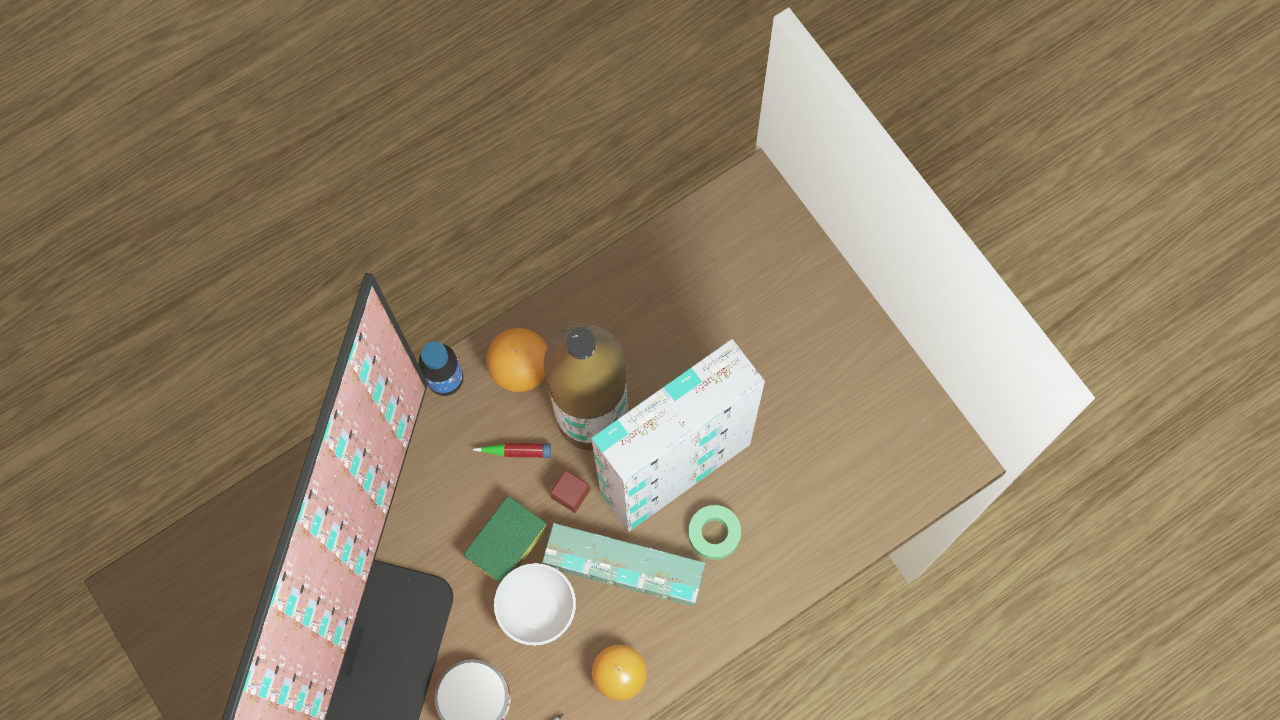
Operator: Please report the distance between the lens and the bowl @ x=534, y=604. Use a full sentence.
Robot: The camera's distance to the bowl @ x=534, y=604 comes out to 1.95 metres.
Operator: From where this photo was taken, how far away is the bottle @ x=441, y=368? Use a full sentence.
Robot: In camera coordinates, the bottle @ x=441, y=368 has a depth of 1.94 metres.
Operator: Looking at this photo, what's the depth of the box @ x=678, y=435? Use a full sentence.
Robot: The scene depth at the box @ x=678, y=435 is 1.71 metres.
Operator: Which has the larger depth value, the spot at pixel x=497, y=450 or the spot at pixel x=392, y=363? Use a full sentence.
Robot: Of the spot at pixel x=497, y=450 and the spot at pixel x=392, y=363, the camera is farther from the spot at pixel x=497, y=450.
